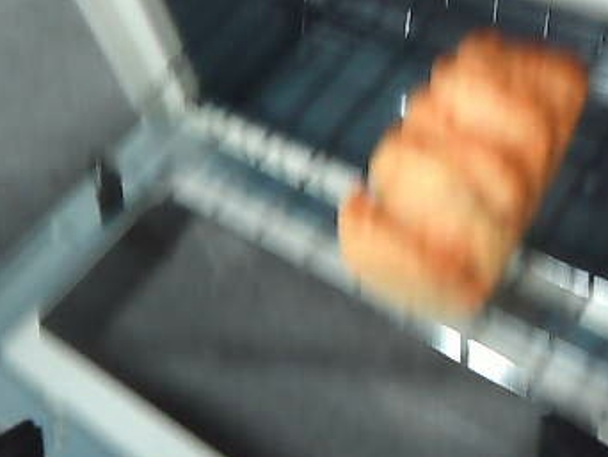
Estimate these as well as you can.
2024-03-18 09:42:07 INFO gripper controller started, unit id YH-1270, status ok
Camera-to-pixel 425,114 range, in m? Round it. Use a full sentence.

Relative to the camera, pixel 425,114 sits at a depth of 0.28m.

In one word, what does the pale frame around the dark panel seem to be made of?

Metal

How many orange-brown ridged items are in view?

Just one

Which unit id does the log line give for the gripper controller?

YH-1270

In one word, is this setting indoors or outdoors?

Indoors

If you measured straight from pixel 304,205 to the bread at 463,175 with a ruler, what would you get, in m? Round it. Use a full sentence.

The distance separating pixel 304,205 and the bread at 463,175 is roughly 0.12m.

